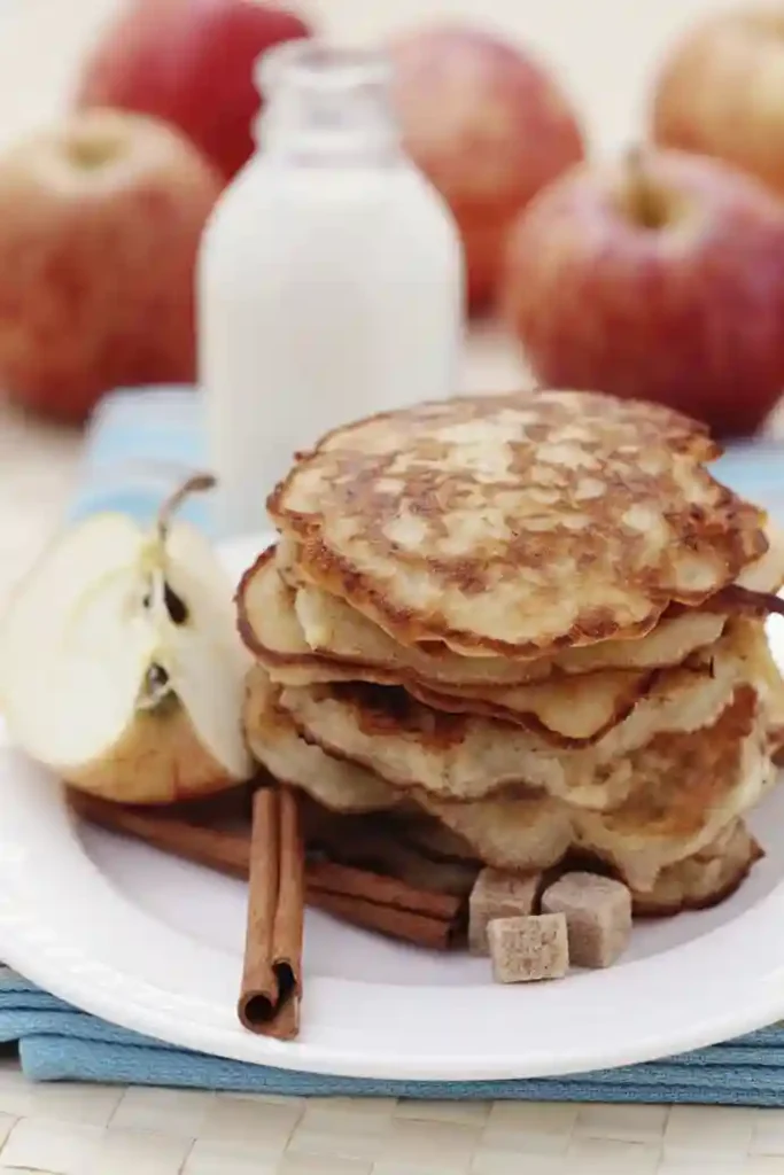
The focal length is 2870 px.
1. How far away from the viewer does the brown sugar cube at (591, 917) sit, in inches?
20.0 in
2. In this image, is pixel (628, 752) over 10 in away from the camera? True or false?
true
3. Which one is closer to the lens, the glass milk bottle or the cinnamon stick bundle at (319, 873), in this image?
the cinnamon stick bundle
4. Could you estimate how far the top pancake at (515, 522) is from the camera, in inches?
20.8 in
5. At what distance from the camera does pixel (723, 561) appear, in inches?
20.6 in
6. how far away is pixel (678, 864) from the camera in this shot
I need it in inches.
20.8 in
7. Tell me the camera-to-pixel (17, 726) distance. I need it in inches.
21.9 in
